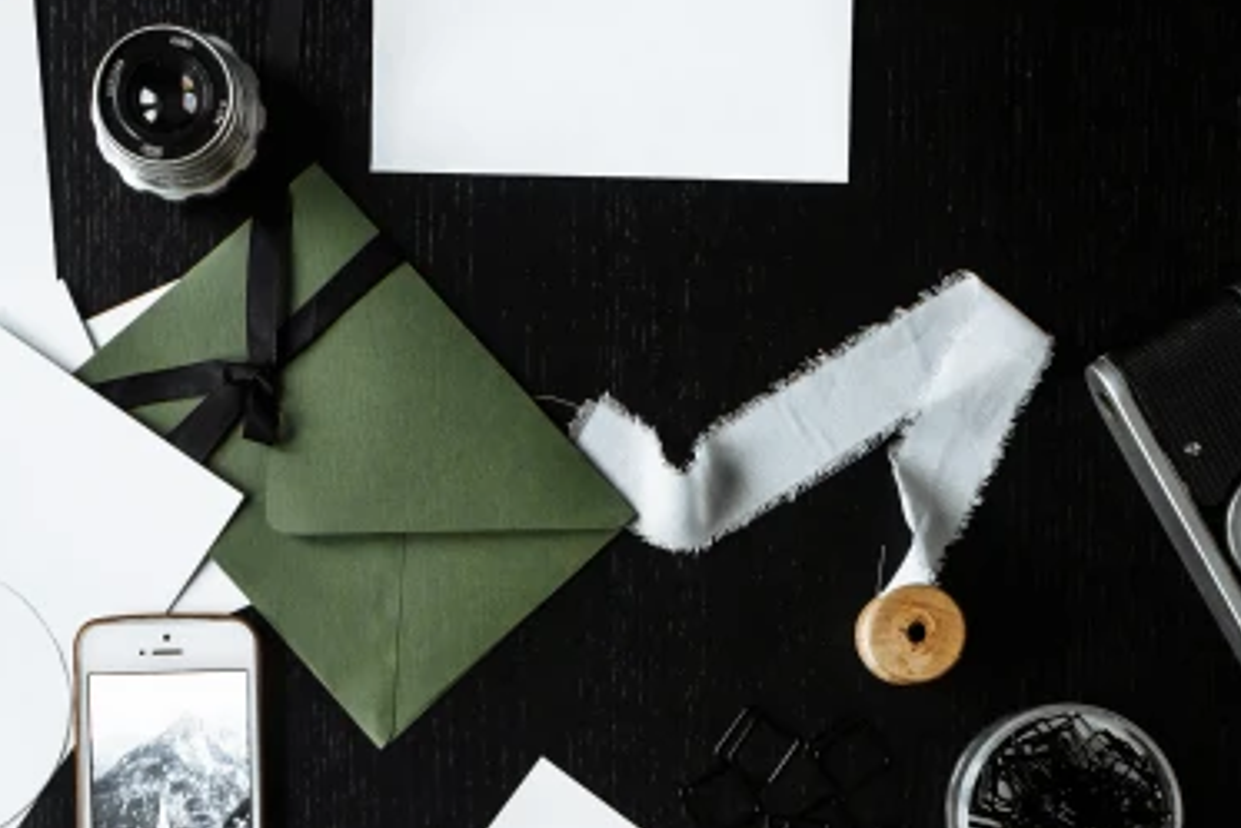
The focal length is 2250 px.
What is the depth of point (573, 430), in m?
0.74
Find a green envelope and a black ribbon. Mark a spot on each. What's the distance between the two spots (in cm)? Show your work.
Green envelope: at (380, 470), depth: about 73.1 cm
Black ribbon: at (271, 264), depth: about 72.9 cm
Offset in the image plane: about 7.5 cm
Depth offset = 73.1 - 72.9 = 0.2 cm
Straight-line distance = sqrt(offset in the image plane^2 + depth offset^2) = sqrt(7.5^2 + 0.2^2) = 7.5 cm
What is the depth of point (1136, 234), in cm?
74.9
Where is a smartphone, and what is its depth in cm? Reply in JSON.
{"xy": [171, 809], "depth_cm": 73.2}
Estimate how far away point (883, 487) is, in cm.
74.7
